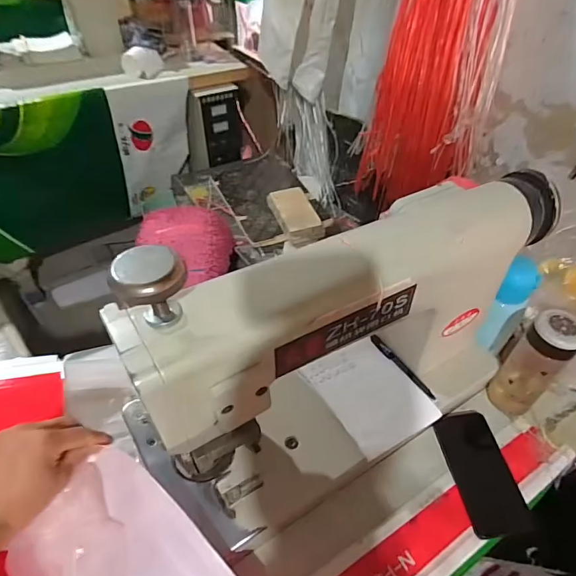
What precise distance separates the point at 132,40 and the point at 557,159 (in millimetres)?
1331

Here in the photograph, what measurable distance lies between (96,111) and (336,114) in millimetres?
727

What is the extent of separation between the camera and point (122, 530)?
1.343 ft

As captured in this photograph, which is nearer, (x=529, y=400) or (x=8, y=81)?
(x=529, y=400)

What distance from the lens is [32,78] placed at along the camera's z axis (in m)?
1.361

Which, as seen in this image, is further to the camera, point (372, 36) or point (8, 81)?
point (8, 81)

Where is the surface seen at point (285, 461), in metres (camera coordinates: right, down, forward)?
(0.000, 0.215, 0.487)

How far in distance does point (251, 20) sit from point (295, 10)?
2.223ft

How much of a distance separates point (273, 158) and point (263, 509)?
1.361m

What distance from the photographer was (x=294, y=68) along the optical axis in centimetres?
138.6

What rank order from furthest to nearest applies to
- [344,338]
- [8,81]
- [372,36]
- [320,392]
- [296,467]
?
[8,81]
[372,36]
[320,392]
[296,467]
[344,338]

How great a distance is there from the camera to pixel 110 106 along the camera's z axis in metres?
1.398

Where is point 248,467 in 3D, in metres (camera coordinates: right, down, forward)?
(-0.044, 0.219, 0.480)

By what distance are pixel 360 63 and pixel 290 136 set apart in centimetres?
41.3

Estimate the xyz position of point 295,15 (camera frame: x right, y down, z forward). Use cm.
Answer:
(3.7, -76.1, 130.3)

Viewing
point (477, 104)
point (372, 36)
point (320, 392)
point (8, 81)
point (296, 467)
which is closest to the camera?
point (296, 467)

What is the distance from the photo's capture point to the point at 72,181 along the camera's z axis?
1463 millimetres

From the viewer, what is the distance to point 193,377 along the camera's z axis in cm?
31.9

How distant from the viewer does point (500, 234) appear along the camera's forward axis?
1.629ft

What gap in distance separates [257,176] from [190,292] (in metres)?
1.290

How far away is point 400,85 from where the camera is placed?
93.5 cm

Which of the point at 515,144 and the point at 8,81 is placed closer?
the point at 515,144

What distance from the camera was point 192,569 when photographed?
38.8 centimetres
